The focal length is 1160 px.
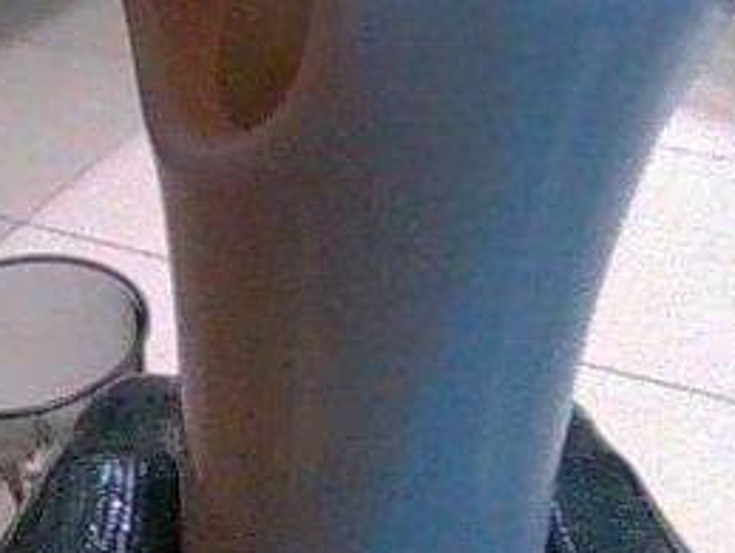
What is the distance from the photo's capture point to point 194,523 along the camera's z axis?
0.062m

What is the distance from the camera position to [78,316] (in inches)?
42.10

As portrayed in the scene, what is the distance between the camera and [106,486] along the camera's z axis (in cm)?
6.7

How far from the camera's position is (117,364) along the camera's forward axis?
0.969 meters

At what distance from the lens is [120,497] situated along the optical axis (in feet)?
0.215

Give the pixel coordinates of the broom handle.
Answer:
[438,205]
